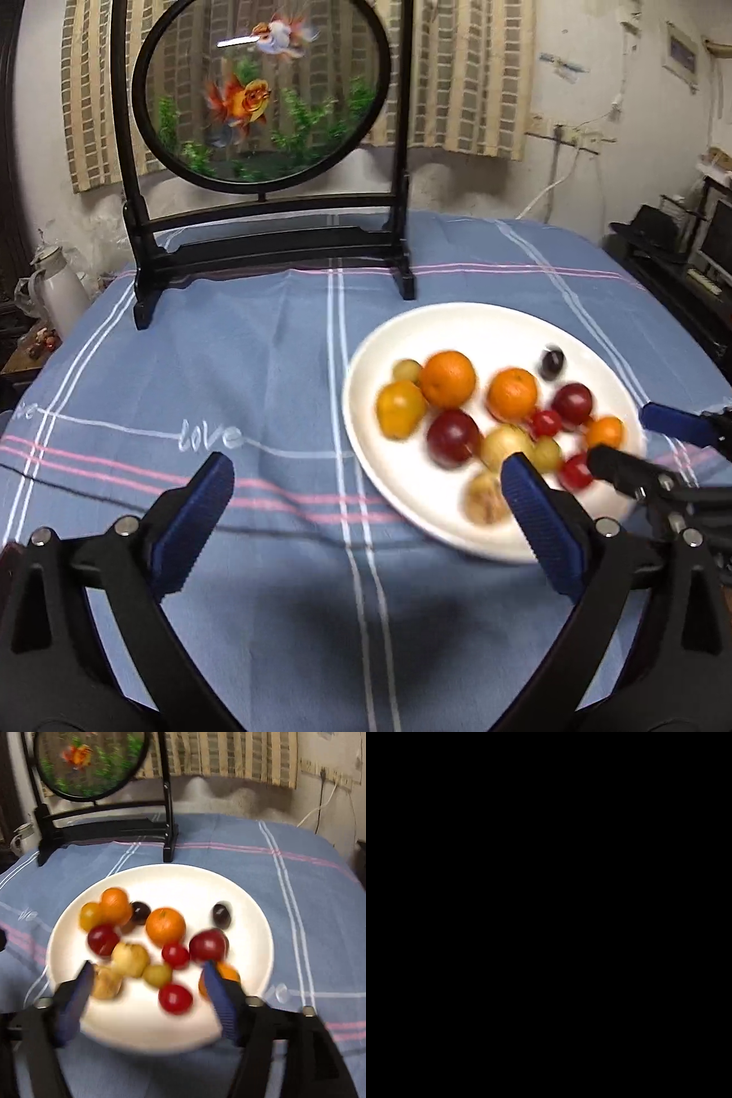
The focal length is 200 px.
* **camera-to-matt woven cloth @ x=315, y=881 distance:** 298 mm
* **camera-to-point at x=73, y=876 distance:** 340 mm
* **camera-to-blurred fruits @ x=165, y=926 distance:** 205 mm
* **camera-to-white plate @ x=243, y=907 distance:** 244 mm
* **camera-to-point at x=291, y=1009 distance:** 166 mm
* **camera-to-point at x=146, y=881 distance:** 292 mm
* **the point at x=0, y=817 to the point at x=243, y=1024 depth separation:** 771 mm
